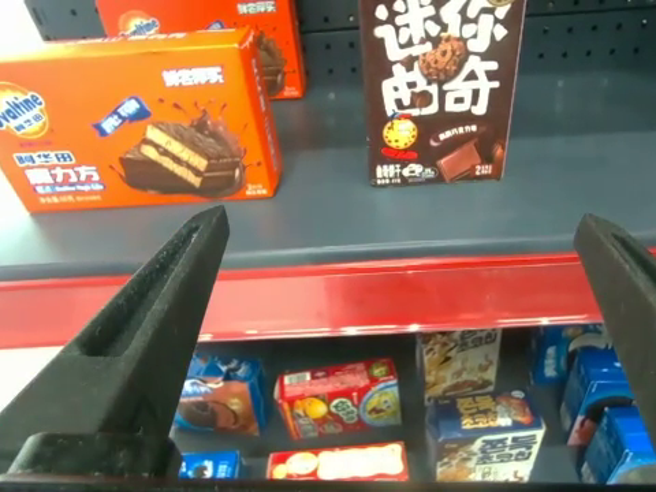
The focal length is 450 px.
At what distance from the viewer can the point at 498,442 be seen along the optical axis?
38.8 centimetres

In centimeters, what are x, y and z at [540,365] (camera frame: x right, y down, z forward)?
(26.4, 14.9, 52.7)

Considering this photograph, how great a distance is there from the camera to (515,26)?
218mm

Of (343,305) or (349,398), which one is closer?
(343,305)

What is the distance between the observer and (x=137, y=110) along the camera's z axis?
0.232 meters

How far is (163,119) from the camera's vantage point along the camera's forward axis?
234 mm

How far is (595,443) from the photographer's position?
0.454 m

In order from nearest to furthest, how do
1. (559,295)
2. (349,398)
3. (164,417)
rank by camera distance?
1. (164,417)
2. (559,295)
3. (349,398)

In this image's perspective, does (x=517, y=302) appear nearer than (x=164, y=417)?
No

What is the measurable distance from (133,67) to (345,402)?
40.7 cm

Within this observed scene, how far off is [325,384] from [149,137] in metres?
0.350

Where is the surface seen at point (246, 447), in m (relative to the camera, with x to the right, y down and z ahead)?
(-0.096, 0.240, 0.531)

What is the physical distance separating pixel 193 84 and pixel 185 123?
21 mm

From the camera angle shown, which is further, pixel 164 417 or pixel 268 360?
pixel 268 360

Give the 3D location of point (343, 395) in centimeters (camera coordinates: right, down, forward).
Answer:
(1.8, 17.0, 50.1)

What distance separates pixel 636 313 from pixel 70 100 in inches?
10.03

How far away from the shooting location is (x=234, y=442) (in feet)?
1.761

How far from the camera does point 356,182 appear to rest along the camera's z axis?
271 millimetres

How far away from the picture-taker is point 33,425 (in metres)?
0.067

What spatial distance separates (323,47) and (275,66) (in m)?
0.065

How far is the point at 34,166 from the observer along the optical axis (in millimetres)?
251

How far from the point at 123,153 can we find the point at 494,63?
0.202m

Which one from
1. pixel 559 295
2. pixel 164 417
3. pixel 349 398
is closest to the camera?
pixel 164 417
